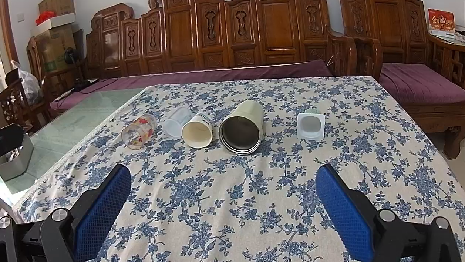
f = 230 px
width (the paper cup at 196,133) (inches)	3
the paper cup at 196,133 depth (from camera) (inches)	21
